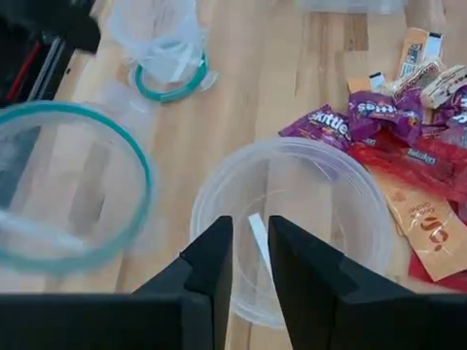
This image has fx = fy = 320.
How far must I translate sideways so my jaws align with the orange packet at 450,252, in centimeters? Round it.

20 centimeters right

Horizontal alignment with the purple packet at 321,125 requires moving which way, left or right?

right

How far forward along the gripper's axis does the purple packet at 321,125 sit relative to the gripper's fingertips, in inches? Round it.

about 11 inches

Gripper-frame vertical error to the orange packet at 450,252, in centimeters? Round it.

11 centimeters down

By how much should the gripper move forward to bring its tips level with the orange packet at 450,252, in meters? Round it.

about 0.15 meters

